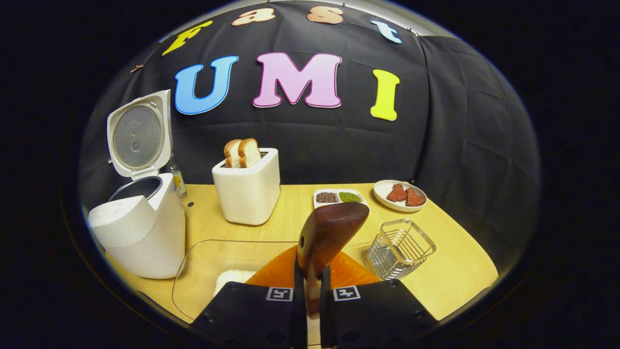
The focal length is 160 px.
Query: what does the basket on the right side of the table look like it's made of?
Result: it looks like it's made of metal wire.
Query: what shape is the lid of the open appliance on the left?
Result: rounded, roughly oval
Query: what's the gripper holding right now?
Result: something with a brown handle
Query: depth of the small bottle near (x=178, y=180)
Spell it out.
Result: Sixteen inches
